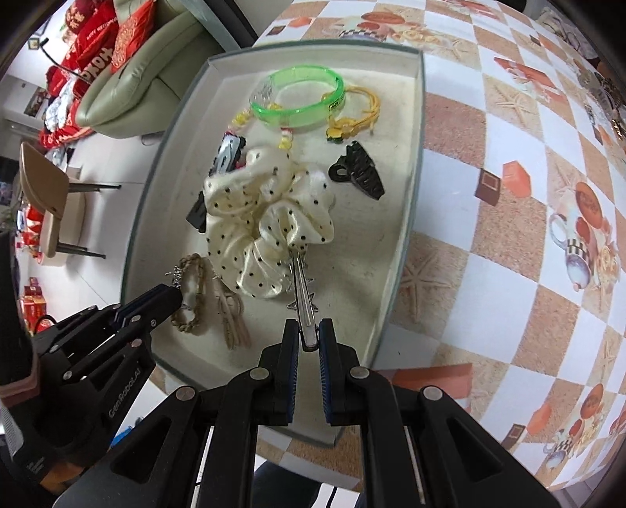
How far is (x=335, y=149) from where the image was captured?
0.158 metres

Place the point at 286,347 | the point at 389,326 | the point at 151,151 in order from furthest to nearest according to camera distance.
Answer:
the point at 151,151 → the point at 389,326 → the point at 286,347

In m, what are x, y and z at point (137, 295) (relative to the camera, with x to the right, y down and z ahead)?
(-0.160, 0.027, 0.186)

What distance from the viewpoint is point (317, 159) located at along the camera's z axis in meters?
0.161

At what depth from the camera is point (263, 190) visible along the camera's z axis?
126mm

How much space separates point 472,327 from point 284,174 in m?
0.153

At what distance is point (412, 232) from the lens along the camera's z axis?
14.6cm

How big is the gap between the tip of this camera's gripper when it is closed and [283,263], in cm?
4.1

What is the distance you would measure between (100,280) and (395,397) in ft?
5.649

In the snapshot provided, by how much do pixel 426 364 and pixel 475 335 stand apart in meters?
0.040

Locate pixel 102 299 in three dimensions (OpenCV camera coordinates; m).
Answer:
(-1.305, 0.206, 1.112)

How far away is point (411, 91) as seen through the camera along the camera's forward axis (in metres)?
0.147

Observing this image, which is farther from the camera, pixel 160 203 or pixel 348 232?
pixel 160 203

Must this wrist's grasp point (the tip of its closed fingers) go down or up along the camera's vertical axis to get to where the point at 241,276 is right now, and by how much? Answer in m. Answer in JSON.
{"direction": "up", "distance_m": 0.031}

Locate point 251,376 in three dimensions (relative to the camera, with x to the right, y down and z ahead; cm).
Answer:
(-1.9, 3.7, 7.3)

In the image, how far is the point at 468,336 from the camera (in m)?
0.130

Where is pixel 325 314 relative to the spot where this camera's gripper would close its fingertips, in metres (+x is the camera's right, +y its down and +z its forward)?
(0.011, -0.006, 0.025)

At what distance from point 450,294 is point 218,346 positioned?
173 millimetres

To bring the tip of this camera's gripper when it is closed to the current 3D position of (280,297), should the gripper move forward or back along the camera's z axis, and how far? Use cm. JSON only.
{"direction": "forward", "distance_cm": 3.3}

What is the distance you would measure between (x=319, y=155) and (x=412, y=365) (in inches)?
6.28

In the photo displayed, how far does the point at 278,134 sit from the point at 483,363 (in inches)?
9.07

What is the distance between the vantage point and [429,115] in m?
0.144

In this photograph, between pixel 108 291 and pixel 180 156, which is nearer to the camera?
pixel 180 156

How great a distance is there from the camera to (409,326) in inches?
5.62

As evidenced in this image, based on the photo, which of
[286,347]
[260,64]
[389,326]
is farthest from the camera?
[260,64]

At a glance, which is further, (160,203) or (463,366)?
(160,203)

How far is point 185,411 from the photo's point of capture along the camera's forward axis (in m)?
0.055
